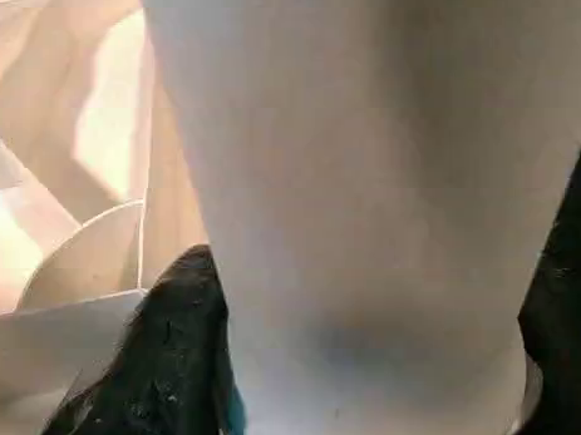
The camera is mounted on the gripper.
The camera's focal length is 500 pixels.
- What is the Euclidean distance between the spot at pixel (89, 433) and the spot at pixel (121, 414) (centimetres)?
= 0.4
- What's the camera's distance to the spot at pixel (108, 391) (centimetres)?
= 6.9
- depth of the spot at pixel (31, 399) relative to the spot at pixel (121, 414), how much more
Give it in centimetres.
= 9.6
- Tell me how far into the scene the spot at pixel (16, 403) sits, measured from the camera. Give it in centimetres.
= 16.1
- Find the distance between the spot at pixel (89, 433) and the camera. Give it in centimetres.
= 6.4
